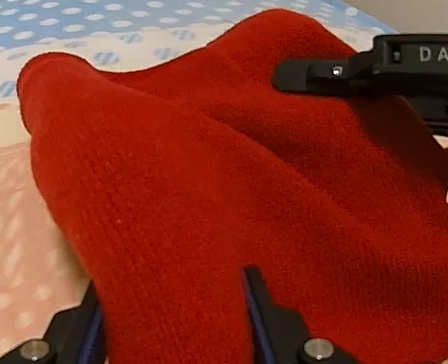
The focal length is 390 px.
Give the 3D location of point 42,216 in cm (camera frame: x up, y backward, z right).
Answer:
(-2.4, -23.7, -12.2)

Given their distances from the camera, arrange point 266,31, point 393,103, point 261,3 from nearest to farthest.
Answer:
point 393,103, point 266,31, point 261,3

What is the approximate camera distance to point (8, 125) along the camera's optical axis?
0.308 m

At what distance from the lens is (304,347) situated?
3.06 inches

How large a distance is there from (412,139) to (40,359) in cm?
18.2

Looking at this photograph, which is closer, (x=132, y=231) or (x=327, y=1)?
(x=132, y=231)

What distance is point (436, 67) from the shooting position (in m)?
0.126

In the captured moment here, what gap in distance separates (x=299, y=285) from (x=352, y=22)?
704 millimetres

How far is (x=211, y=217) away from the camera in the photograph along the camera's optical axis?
4.67 inches

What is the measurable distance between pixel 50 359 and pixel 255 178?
0.102 meters

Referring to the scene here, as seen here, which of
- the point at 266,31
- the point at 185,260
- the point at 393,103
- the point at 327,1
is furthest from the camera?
the point at 327,1

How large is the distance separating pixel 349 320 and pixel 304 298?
0.81 inches

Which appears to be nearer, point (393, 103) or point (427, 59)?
point (427, 59)

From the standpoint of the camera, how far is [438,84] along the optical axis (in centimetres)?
13.5

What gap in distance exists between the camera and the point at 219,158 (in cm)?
15.0

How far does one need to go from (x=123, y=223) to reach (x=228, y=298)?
0.036 meters

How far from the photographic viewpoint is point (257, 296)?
9.9 cm

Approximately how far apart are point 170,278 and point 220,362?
0.025 metres

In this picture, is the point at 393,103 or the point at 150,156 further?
the point at 393,103

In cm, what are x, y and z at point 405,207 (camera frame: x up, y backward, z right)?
(-1.1, -15.7, 8.1)

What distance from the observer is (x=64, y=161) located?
12.0 centimetres

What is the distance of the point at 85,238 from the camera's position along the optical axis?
10.6 cm

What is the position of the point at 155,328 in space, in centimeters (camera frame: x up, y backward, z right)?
(-3.6, -8.9, -1.6)
